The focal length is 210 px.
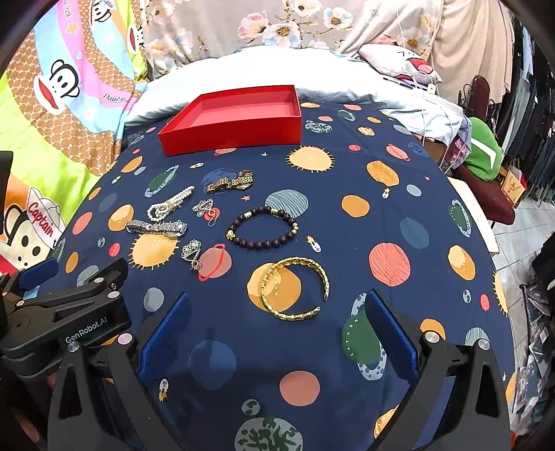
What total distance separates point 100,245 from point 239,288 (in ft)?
0.699

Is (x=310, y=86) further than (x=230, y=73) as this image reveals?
No

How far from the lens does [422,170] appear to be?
0.289 meters

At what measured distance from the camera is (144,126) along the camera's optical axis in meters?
0.491

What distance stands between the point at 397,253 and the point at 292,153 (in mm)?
208

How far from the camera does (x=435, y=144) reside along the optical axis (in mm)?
523

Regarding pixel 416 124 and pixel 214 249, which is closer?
pixel 214 249

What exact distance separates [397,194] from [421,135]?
43.9 cm

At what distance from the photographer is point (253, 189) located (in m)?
0.264

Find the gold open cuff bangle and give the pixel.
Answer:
(295,289)

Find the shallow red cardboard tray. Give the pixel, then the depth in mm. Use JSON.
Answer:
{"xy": [236, 121], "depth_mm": 288}

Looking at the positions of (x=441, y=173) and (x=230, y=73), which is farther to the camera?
(x=230, y=73)

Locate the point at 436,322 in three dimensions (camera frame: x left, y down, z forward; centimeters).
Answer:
(-14.8, 8.3, 14.8)

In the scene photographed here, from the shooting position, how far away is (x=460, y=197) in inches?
9.90

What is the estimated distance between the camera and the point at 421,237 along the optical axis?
207 mm

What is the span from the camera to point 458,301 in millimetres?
157

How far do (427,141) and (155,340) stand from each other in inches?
29.69

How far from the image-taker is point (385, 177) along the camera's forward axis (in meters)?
0.273

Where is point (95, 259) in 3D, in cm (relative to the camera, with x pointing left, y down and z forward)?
(23.9, 3.4, 20.4)
